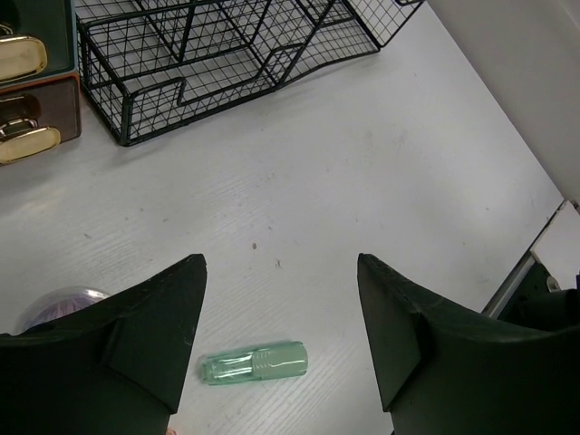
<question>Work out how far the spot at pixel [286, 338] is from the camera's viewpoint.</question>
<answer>Around 29.9 cm</answer>
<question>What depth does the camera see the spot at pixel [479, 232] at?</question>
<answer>Around 46.9 cm</answer>
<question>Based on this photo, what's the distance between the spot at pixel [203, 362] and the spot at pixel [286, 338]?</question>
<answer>Around 7.2 cm</answer>
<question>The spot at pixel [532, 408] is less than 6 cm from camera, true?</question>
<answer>Yes</answer>
